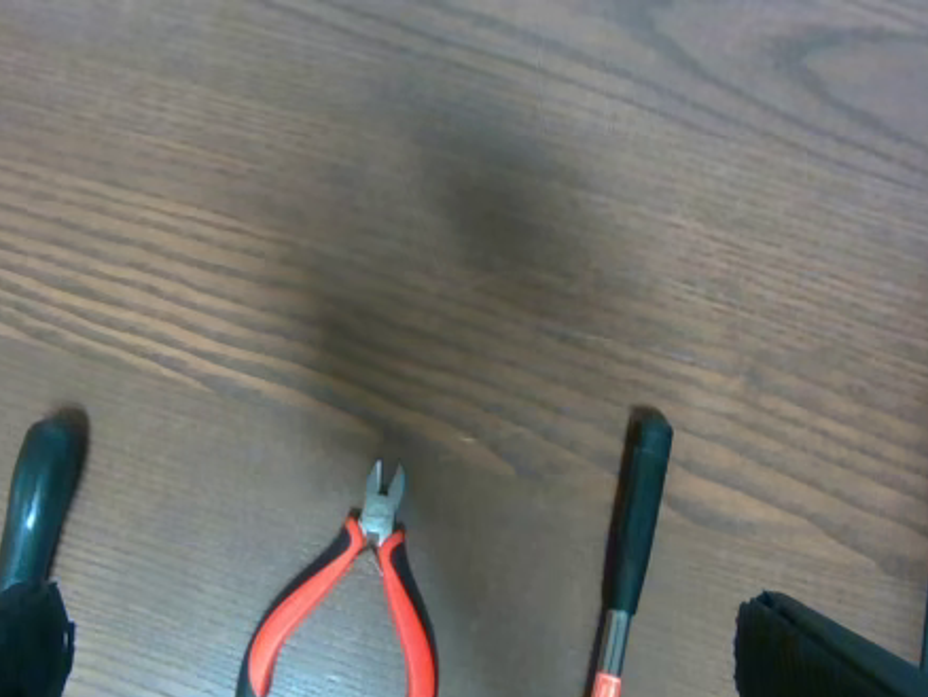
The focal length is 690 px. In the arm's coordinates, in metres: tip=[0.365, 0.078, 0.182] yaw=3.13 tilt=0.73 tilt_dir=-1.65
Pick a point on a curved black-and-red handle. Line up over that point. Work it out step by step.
Curved black-and-red handle: at (308, 590)
Going straight down, the gripper lands at: (372, 592)
Gap right in the image ≈ -0.025 m
Gap up in the image ≈ 0.001 m
Image right, in the arm's axes = (cos(yaw), sin(yaw)) = (cos(3.13), sin(3.13)) = (-1.000, 0.012)
Image up, in the arm's axes = (-sin(yaw), cos(yaw)) = (-0.012, -1.000)
Move = gap right · image right + gap up · image up = -0.025 · (-1.000, 0.012) + 0.001 · (-0.012, -1.000) = (0.025, -0.001) m
Goal = tip + move = (0.365, 0.078) + (0.025, -0.001) = (0.390, 0.077) m
Distance to move = √(0.025² + (-0.001)²) = 0.025 m
Lined up before the move (within 0.02 m)? 0.025 ≥ 0.02, so no
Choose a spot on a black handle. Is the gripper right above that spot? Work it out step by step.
Black handle: at (49, 465)
Going straight down, the gripper lands at: (372, 592)
Gap right in the image ≈ -0.127 m
Gap up in the image ≈ 0.047 m
Image right, in the arm's axes = (cos(yaw), sin(yaw)) = (cos(3.13), sin(3.13)) = (-1.000, 0.012)
Image up, in the arm's axes = (-sin(yaw), cos(yaw)) = (-0.012, -1.000)
Move = gap right · image right + gap up · image up = -0.127 · (-1.000, 0.012) + 0.047 · (-0.012, -1.000) = (0.126, -0.049) m
Goal = tip + move = (0.365, 0.078) + (0.126, -0.049) = (0.491, 0.029) m
Distance to move = √(0.126² + (-0.049)²) = 0.135 m
Lined up (within 0.02 m)? 0.135 ≥ 0.02, so no
